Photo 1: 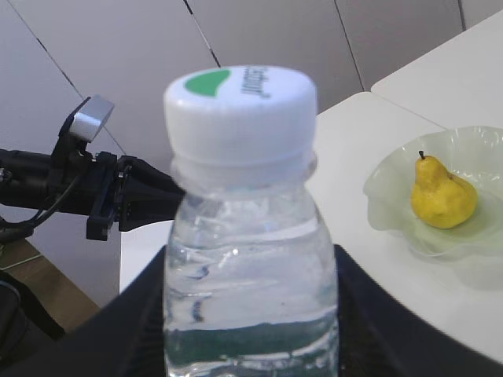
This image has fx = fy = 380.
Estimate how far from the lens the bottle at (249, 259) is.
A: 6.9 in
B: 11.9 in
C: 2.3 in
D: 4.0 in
D
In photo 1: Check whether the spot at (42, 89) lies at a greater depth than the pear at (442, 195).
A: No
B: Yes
B
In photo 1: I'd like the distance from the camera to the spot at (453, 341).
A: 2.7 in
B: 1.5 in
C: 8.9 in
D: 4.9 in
A
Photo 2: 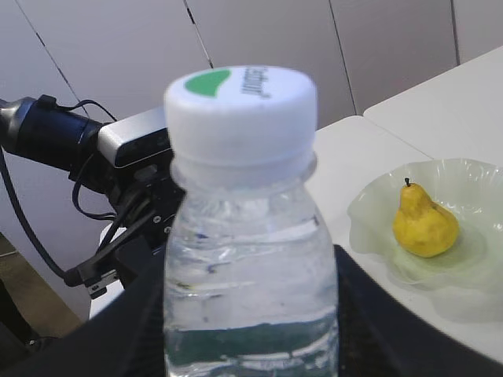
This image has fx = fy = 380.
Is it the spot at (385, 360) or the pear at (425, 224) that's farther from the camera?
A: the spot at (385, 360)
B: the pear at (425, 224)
B
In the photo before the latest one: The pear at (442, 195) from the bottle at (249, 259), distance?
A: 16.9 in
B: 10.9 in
A
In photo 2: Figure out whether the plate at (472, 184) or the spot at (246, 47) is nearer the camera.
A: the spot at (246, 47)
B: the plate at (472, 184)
B
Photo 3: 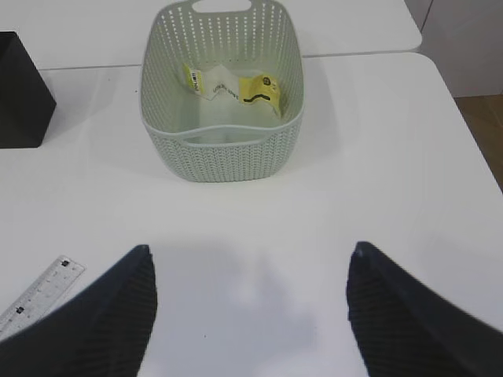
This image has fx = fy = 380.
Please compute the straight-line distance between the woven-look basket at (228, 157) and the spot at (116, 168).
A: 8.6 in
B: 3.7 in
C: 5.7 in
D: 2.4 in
C
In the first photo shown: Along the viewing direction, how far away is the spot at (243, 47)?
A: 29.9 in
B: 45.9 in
B
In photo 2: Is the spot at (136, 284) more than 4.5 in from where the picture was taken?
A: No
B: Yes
A
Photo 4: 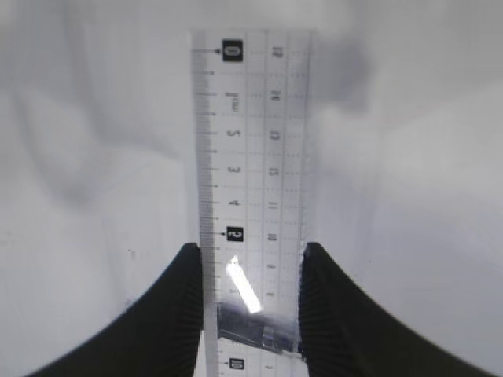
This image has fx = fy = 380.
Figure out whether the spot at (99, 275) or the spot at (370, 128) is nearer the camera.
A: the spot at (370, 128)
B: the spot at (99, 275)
A
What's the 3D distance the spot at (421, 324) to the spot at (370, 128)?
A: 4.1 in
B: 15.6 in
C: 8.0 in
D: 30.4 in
A
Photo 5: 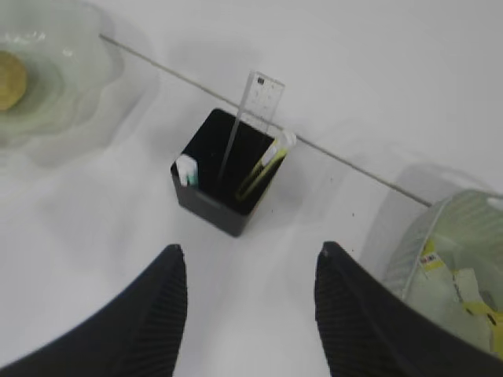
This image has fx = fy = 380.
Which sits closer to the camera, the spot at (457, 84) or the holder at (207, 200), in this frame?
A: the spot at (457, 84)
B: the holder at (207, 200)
B
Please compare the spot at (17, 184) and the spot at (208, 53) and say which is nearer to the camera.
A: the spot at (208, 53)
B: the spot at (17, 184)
B
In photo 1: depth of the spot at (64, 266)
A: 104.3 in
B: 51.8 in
B
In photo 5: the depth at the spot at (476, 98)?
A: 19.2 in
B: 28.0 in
A
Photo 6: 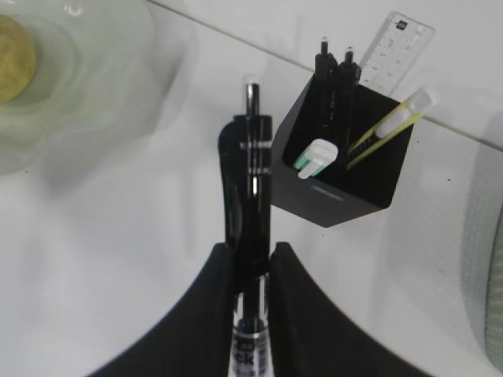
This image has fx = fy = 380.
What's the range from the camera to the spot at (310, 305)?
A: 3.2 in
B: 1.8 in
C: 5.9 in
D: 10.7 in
A
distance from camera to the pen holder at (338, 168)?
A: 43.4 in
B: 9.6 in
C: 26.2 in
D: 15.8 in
B
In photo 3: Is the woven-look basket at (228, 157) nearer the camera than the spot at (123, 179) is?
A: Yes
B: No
A
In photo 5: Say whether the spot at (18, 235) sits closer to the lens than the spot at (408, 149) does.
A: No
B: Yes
B
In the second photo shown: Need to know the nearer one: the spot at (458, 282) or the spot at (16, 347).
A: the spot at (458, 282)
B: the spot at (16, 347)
A
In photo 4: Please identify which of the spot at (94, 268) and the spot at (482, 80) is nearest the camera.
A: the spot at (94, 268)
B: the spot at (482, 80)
B
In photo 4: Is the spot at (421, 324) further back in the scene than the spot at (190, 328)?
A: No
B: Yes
B
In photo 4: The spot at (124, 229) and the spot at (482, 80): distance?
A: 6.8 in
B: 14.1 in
A
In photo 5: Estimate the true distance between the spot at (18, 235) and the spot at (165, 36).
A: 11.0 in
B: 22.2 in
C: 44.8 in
A
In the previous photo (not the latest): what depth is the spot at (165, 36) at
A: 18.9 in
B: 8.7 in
A
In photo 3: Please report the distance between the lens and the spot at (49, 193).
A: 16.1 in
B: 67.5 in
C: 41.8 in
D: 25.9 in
A
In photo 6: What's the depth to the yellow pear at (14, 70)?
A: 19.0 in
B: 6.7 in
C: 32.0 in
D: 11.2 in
D
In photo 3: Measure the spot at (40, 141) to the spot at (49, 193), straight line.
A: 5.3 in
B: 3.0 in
B
